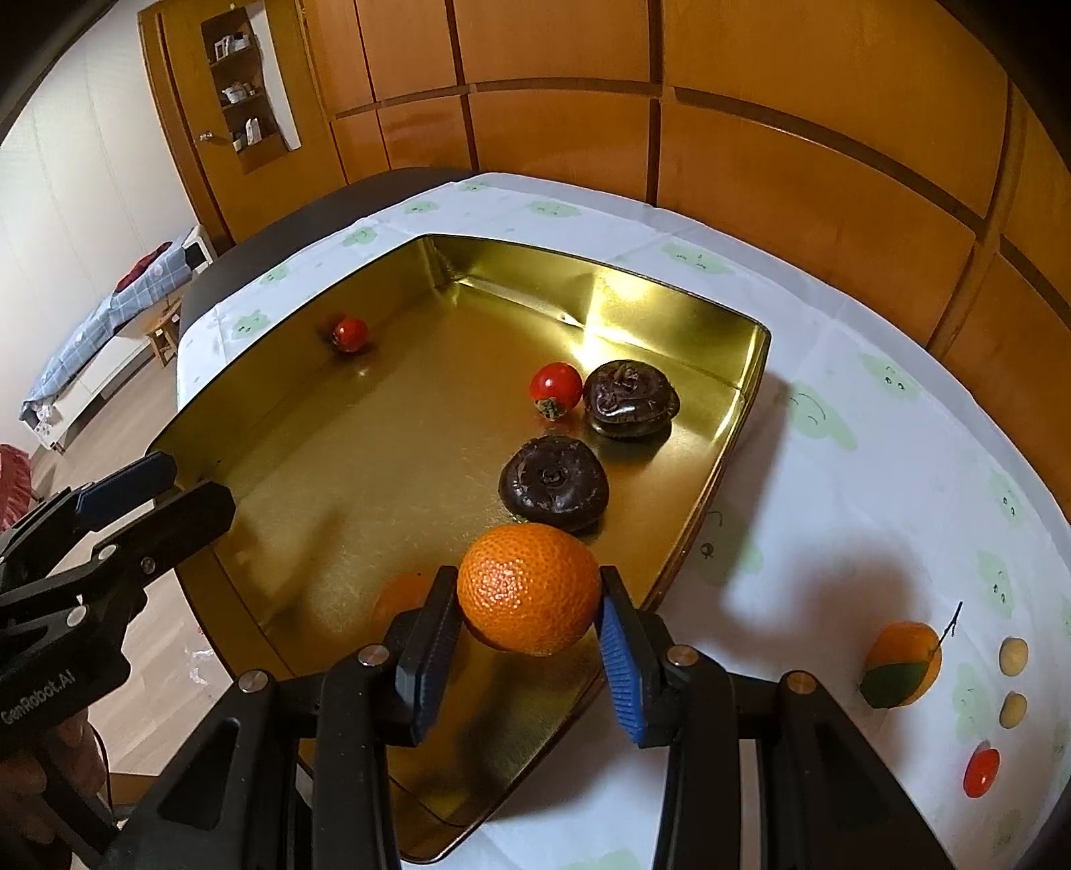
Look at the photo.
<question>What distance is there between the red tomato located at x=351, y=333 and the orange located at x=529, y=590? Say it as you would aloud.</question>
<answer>twenty-five centimetres</answer>
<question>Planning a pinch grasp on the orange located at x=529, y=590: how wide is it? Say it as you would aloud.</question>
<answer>four centimetres</answer>
